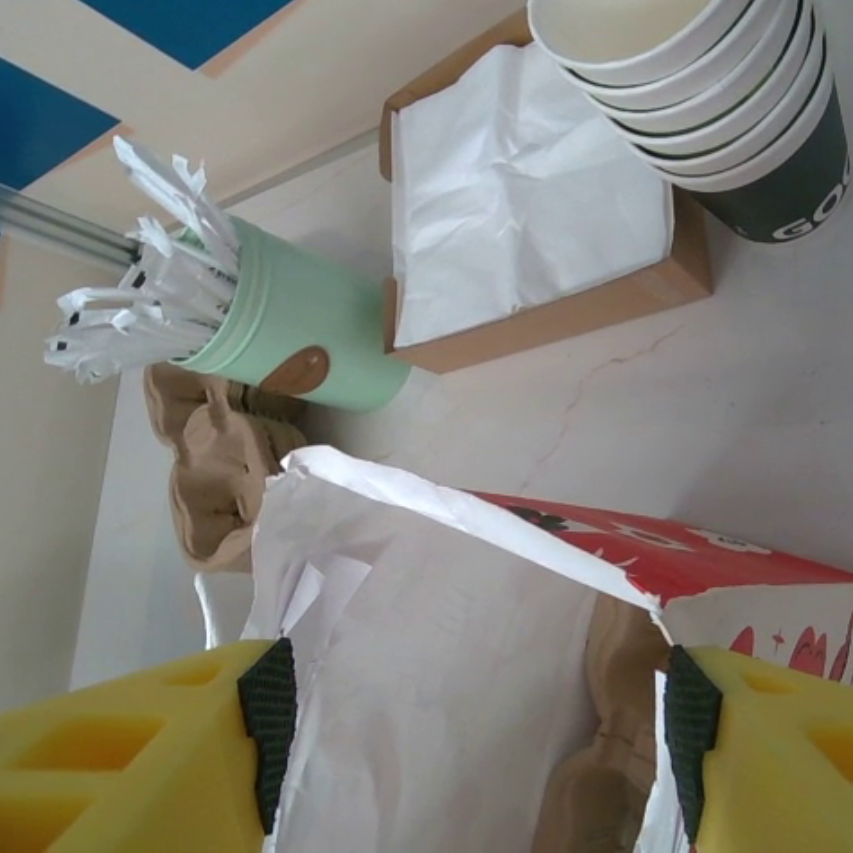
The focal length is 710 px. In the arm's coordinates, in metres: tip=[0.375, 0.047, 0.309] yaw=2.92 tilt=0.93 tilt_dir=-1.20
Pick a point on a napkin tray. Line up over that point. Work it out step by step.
Napkin tray: at (519, 191)
Going straight down, the gripper lands at: (848, 632)
Error right in the image ~ -0.154 m
Error up in the image ~ 0.261 m
Image right, in the arm's axes = (cos(yaw), sin(yaw)) = (cos(2.92), sin(2.92)) = (-0.976, 0.220)
Image up, in the arm's axes = (-sin(yaw), cos(yaw)) = (-0.220, -0.976)
Move = error right * image right + error up * image up = -0.154 * (-0.976, 0.220) + 0.261 * (-0.220, -0.976) = (0.093, -0.289) m
Goal = tip + move = (0.375, 0.047) + (0.093, -0.289) = (0.468, -0.242) m
Length of the move = sqrt(0.093**2 + (-0.289)**2) = 0.304 m
Lined up already (within 0.02 m)? 0.304 >= 0.02, so no
